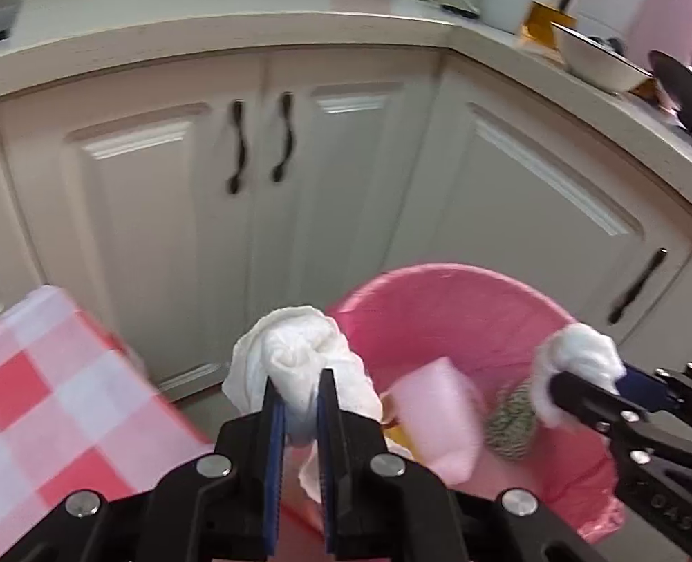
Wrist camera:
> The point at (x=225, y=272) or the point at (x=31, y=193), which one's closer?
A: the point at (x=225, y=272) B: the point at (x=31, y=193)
B
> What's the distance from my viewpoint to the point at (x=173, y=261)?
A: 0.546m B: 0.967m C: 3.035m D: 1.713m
A
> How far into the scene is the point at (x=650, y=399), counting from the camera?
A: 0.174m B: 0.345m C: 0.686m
A
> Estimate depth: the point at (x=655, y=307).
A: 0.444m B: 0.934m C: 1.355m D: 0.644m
A
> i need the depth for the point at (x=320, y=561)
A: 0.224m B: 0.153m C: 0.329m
A
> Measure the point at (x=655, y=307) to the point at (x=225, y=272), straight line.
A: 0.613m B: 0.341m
A
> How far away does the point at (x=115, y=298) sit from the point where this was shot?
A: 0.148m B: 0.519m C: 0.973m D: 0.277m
B
